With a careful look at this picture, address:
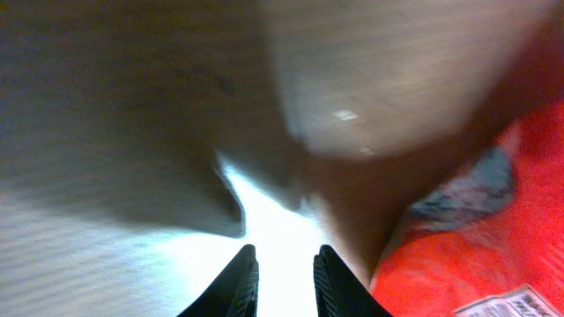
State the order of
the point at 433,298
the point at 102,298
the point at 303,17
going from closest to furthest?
the point at 303,17, the point at 102,298, the point at 433,298

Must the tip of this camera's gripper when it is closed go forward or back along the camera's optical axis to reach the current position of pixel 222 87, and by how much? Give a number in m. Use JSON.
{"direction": "back", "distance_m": 0.023}

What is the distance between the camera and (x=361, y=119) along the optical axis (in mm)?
91

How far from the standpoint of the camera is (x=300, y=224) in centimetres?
10.6

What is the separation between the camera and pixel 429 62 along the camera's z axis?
0.088 metres

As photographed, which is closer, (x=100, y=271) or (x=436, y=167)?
(x=100, y=271)

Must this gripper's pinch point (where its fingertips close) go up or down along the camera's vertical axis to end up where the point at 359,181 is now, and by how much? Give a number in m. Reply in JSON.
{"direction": "up", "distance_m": 0.025}

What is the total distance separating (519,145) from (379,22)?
0.272 ft

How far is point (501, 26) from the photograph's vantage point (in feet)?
0.297

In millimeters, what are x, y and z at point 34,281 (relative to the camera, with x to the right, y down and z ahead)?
(-73, 36, 83)

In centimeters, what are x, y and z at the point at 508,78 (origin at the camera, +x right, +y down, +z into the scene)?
(8.1, -2.9, 10.3)

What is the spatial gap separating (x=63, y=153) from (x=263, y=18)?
0.058m

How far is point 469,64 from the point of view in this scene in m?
0.094

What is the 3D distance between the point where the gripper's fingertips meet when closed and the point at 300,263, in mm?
26

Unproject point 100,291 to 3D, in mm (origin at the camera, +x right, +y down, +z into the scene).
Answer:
(-60, 43, 92)

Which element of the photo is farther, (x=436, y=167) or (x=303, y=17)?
(x=436, y=167)

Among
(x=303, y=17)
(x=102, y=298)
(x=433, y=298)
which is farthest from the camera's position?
(x=433, y=298)

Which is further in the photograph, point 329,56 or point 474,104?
point 474,104

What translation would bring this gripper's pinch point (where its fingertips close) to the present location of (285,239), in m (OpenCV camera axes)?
(0.001, -0.003, 0.012)

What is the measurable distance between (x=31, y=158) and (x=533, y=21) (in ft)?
0.495

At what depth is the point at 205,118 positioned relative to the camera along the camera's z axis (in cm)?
7.5

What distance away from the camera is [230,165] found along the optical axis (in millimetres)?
84

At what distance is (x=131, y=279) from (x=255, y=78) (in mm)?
77

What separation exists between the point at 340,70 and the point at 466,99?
0.054 m

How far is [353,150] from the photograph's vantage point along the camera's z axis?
0.096 m

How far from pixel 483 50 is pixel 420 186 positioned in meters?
0.053

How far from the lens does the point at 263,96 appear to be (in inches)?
3.03
